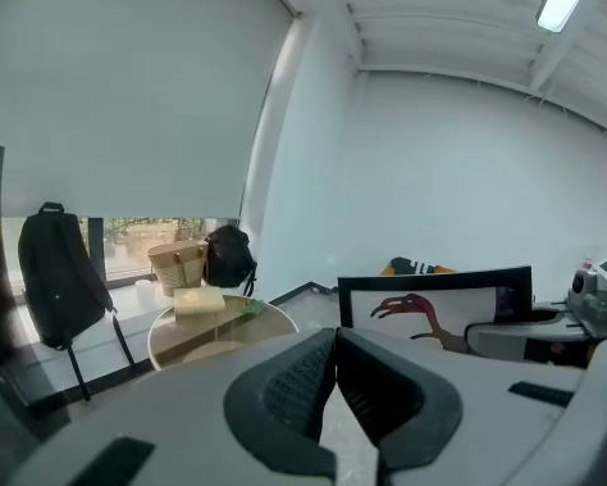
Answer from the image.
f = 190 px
Check whether the distance from the camera to point (x=419, y=216) is below 3.2 m.
yes
Need depth of point (x=360, y=80) from the camera. Answer in m. Round it.
1.9 m
How much greater is the camera distance to point (x=290, y=217) than to point (x=274, y=109)? Answer in m. Round it.
0.4 m
Please tell me whether point (x=240, y=151) or point (x=343, y=132) is farther from the camera.
point (x=343, y=132)
Let me know the depth of point (x=427, y=132). Answer in m. Round it.
1.6 m
Q: distance between point (x=274, y=109) and point (x=343, y=132)? Answer in m. Round it.
1.0 m
